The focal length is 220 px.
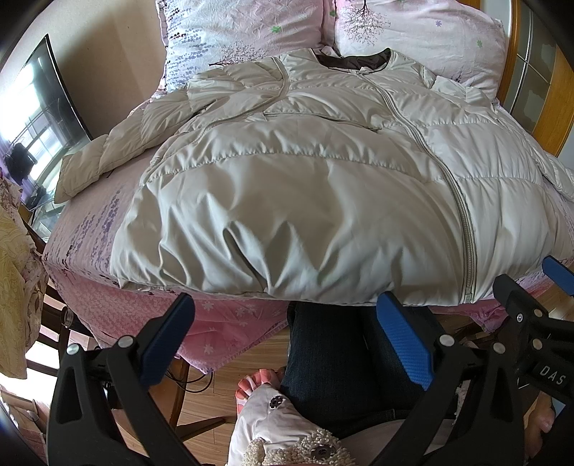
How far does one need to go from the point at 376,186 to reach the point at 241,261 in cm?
9.2

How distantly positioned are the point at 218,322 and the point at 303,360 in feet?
0.687

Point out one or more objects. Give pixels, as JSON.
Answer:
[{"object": "pink sheet", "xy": [89, 229]}, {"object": "dark screen", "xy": [50, 93]}]

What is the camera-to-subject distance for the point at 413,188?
131 millimetres

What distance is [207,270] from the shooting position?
0.115m

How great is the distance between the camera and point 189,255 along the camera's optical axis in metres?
0.116

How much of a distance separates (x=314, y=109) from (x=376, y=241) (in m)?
0.178

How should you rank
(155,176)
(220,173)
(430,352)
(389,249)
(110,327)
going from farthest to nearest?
(110,327), (155,176), (220,173), (389,249), (430,352)

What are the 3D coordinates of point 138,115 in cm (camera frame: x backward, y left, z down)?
(-31.2, 28.8, -23.3)

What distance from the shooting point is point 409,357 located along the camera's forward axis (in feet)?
0.222

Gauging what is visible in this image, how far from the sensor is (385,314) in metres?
0.098

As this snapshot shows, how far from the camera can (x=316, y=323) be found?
364 millimetres

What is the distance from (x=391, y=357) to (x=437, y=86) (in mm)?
546

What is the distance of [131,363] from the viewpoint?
0.051 meters

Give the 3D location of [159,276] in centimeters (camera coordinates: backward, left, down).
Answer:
(-11.7, 7.7, 2.6)

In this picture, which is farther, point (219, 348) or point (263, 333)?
point (263, 333)

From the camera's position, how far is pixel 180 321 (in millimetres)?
90
